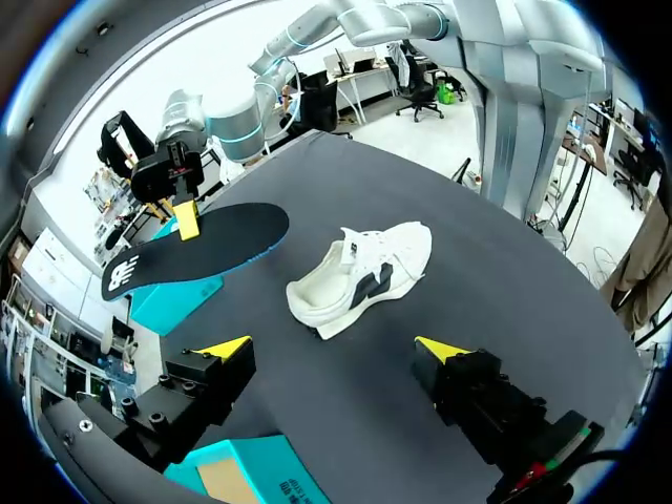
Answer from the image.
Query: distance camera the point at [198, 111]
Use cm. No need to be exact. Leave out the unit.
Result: 27
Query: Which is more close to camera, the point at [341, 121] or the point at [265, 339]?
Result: point at [265, 339]
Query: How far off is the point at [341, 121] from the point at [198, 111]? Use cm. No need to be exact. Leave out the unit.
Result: 335
